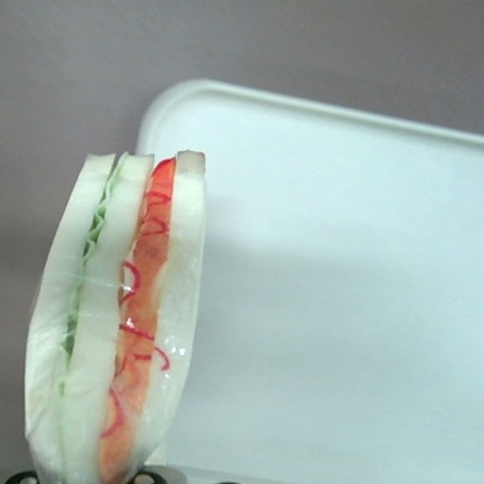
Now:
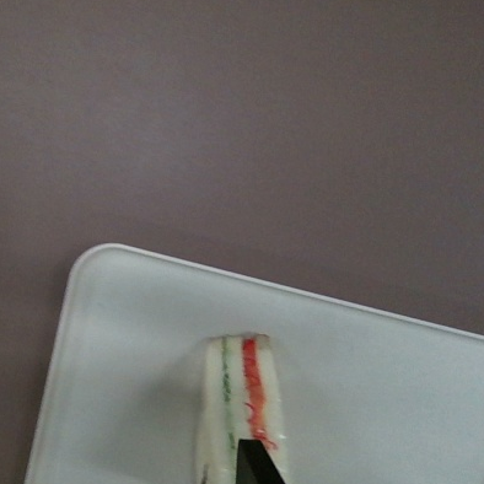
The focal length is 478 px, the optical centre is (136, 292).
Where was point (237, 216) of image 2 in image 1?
[368, 39]
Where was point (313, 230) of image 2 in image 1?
[473, 50]
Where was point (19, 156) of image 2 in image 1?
out of view
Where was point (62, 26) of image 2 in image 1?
out of view
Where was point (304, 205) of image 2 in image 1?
[463, 14]
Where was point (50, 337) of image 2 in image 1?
hidden
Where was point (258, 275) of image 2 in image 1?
[393, 123]
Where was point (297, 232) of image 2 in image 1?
[450, 56]
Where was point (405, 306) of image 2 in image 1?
out of view
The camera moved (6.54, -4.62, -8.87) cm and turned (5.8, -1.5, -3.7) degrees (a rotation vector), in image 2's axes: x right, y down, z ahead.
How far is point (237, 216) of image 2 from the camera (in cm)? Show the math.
In image 1: (368, 39)
Lens distortion: small
Corrected for the turn = (368, 39) rotated by (-5.8, 1.5, 3.7) degrees = (387, 110)
Shift in x = 387 − 237 = 150 px
Pixels from centre = 387 − 136 = 251 px
Depth = (focal length × move right − pixels from centre × move ahead) / shift = (478 × 6.54 − 251 × (-8.87)) / 150 = (3126.12 − (-2226.37)) / 150 = 5352.49 / 150 = 35.7 cm
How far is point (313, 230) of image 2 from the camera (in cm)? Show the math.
In image 1: (473, 50)
Lens distortion: small
Corrected for the turn = (473, 50) rotated by (-5.8, 1.5, 3.7) degrees = (490, 126)
Shift in x = 490 − 313 = 177 px
Pixels from centre = 490 − 136 = 354 px
Depth = (focal length × move right − pixels from centre × move ahead) / shift = (478 × 6.54 − 354 × (-8.87)) / 177 = (3126.12 − (-3139.98)) / 177 = 6266.1 / 177 = 35.4 cm
